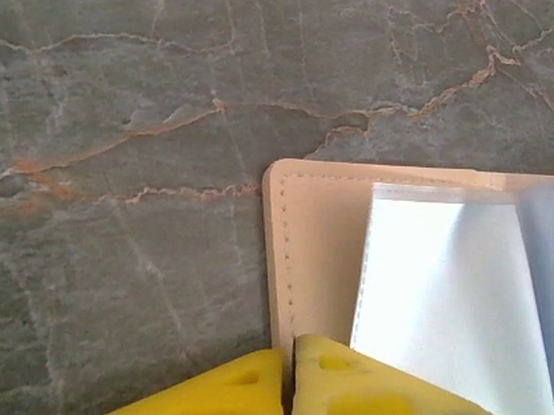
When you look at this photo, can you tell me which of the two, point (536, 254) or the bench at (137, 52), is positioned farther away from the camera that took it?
Point (536, 254)
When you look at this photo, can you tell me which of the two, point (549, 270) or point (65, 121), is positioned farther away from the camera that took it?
Point (549, 270)
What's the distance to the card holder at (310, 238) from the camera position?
Approx. 11 cm
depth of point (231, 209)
Approx. 10 cm
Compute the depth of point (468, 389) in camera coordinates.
Approx. 12 cm
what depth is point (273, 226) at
Approx. 10 cm
